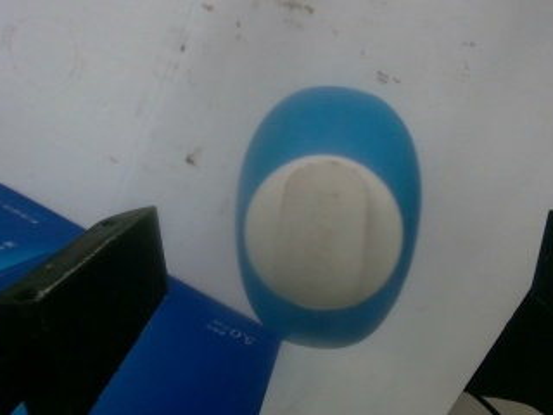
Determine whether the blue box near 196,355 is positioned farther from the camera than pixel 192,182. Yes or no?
no

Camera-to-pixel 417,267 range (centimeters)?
25.9cm

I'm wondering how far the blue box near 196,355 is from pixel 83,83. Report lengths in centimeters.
20.2cm

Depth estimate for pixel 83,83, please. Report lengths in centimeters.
27.7cm

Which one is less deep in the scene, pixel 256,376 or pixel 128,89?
pixel 256,376

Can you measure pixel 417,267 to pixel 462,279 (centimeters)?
3.3cm

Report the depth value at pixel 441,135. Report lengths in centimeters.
24.3cm

